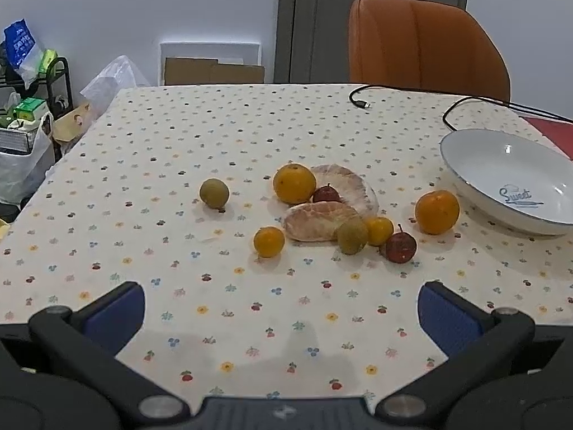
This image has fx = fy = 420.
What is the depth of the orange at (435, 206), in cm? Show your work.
Real span: about 3.8 cm
Edge pixels: (432, 191), (442, 233)
Span in pixels = sqrt((442 - 432)^2 + (233 - 191)^2) = 43 px
Distance from the camera = focal length * real span / span in pixels = 420 * 3.8 / 43 = 37.1 cm
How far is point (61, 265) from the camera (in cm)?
29.3
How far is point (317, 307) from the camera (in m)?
0.282
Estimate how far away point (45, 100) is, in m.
1.575
